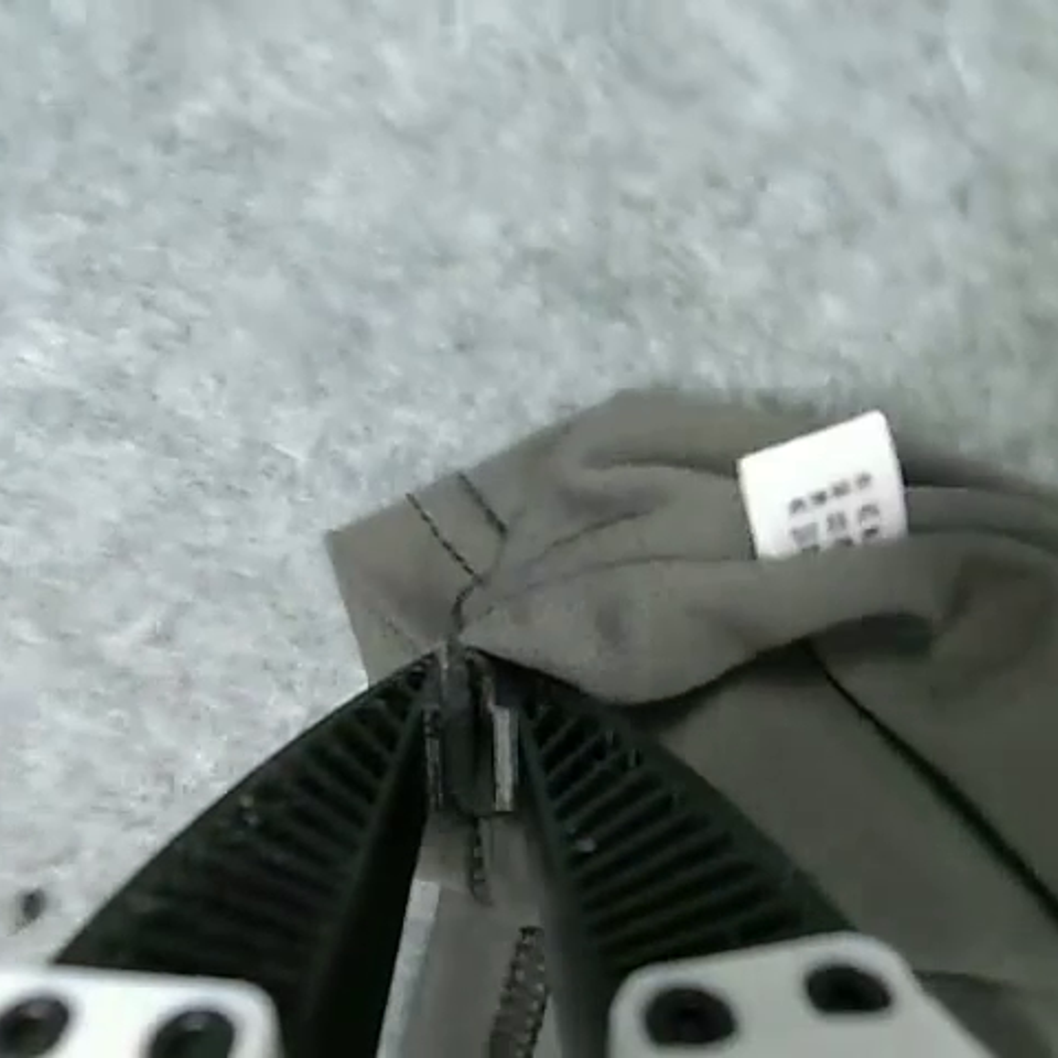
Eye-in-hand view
> What width must the gripper clear to close on the white label? [inches]
Around 0.7 inches
> distance camera the white label
[inches]
Around 4.8 inches
